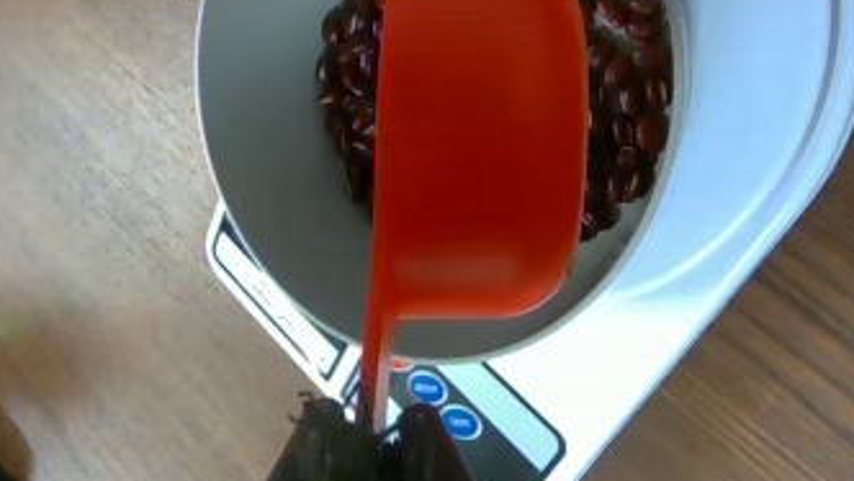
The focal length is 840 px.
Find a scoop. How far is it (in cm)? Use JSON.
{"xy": [482, 75], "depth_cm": 10.0}
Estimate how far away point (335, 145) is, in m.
0.226
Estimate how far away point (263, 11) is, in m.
0.213
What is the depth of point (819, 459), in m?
0.212
